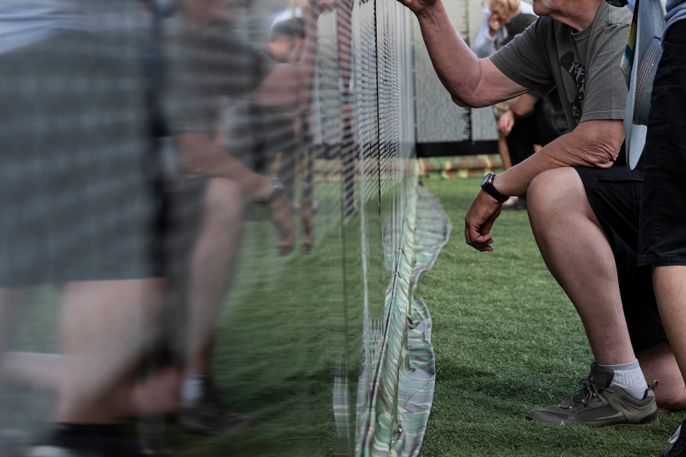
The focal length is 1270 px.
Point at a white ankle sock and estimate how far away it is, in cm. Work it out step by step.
Pixel: (629, 378)
Edges: (598, 363), (643, 392)
Size in pixels = √((643 - 598)² + (392 - 363)²) = 54 px
Actual size ≈ 12.0 cm
Distance from the camera = focal length · actual size / size in pixels = 1270 · 12.0 / 54 = 282.2 cm
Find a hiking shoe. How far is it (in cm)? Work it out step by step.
Pixel: (600, 405)
Edges: (528, 412), (653, 401)
Size in pixels = √((653 - 528)² + (412 - 401)²) = 125 px
Actual size ≈ 28.5 cm
Distance from the camera = focal length · actual size / size in pixels = 1270 · 28.5 / 125 = 289.6 cm
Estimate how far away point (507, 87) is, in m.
3.413
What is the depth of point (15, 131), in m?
1.404
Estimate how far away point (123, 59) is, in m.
1.472
